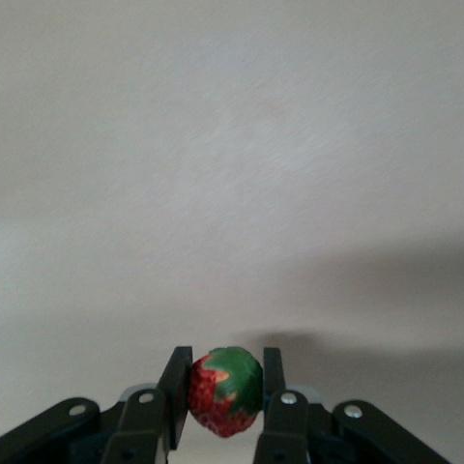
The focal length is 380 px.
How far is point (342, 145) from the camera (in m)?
0.18
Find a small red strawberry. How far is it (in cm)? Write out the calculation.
Position in the image: (224, 398)
Edges: (224, 348), (224, 437)
Size in the image = 437 - 348 = 89 px
True size ≈ 3.2 cm
Distance from the camera = focal length · true size / size in the image = 380 · 3.2 / 89 = 13.7 cm
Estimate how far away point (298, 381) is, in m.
0.20
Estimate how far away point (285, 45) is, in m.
0.18
